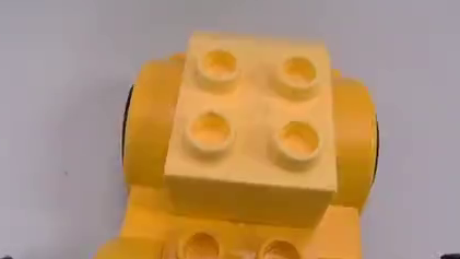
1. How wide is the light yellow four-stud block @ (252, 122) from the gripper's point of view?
Just about 3.3 cm.
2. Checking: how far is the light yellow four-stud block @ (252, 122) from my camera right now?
Roughly 8.7 cm from the viewpoint.
